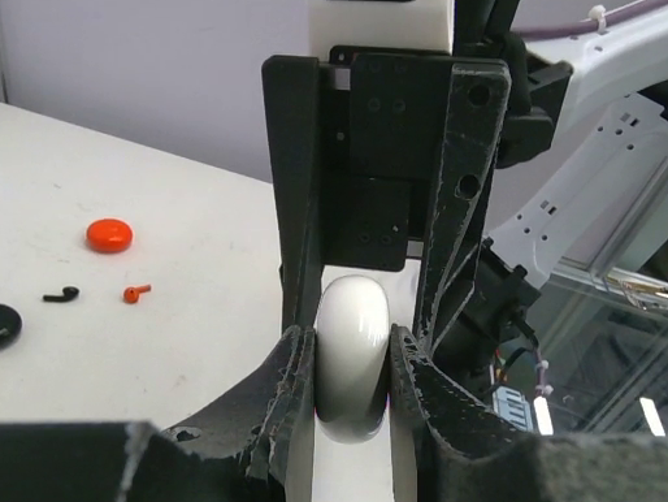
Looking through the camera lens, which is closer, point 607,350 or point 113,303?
point 113,303

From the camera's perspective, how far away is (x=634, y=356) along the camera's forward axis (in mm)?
707

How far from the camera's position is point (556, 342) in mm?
688

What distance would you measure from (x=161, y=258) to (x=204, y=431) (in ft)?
1.86

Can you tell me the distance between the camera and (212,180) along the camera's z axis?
773 mm

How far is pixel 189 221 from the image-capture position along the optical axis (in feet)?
2.22

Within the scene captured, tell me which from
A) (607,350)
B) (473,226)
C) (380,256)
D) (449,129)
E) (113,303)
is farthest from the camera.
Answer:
(607,350)

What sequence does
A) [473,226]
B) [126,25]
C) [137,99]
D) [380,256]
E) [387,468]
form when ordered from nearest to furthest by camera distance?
[473,226] < [380,256] < [387,468] < [126,25] < [137,99]

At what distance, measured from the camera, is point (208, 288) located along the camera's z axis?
58.6 cm

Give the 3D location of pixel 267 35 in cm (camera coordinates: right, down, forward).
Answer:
(-9.3, -30.1, 73.3)

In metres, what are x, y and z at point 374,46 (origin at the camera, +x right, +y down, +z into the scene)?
(0.016, -0.077, 0.195)

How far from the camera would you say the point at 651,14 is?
1.208ft

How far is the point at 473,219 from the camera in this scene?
21.6 centimetres

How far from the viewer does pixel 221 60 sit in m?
0.76

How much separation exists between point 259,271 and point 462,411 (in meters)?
0.56

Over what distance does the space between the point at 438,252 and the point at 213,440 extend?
0.432 ft

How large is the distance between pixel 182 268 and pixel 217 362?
0.14m

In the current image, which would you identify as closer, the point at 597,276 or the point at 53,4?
the point at 53,4

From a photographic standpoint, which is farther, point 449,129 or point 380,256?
point 380,256

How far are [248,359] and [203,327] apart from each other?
0.206ft

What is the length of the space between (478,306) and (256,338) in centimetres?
23.3

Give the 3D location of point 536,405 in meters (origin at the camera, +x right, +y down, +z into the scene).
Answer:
(0.230, 0.175, 0.562)

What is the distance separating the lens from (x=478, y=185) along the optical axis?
18.7 centimetres
